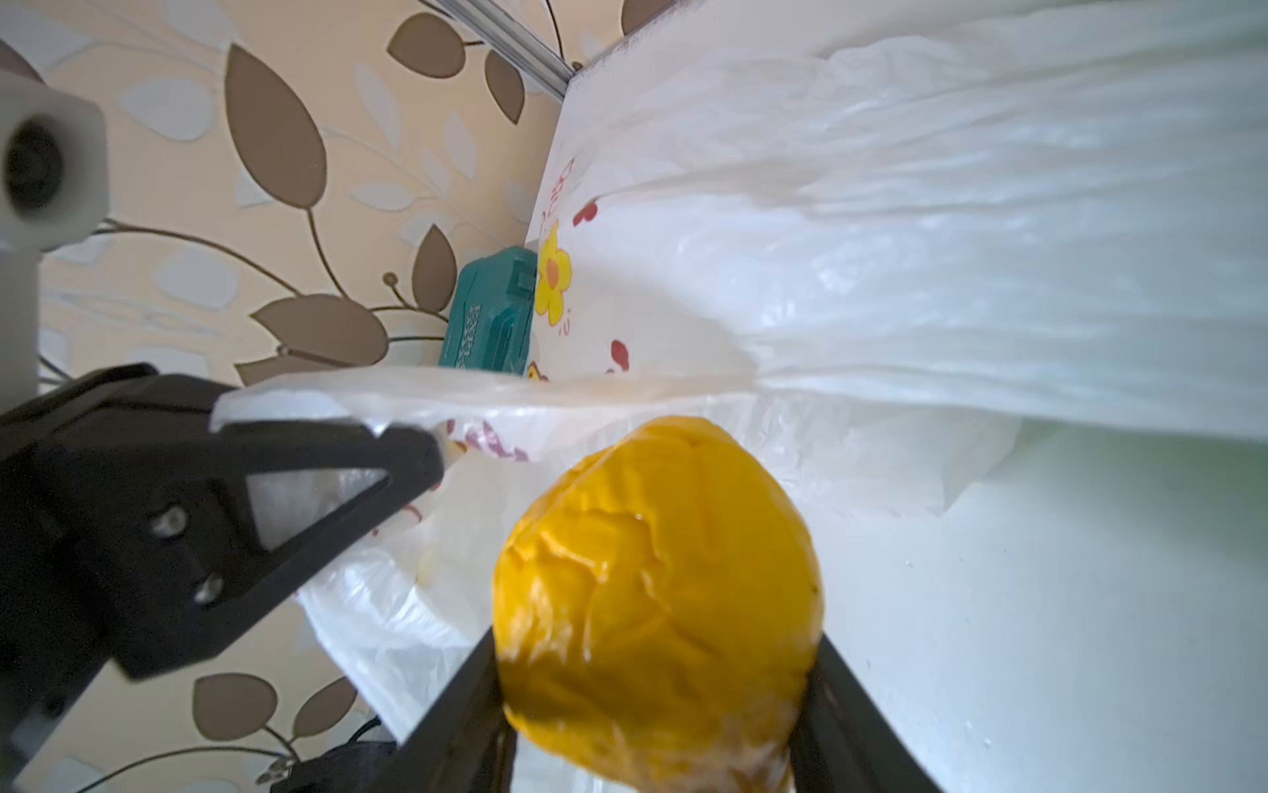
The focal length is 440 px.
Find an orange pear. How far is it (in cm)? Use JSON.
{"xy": [659, 590], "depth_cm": 6.7}
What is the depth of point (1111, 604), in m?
0.158
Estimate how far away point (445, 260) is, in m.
0.640
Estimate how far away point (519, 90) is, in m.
0.673
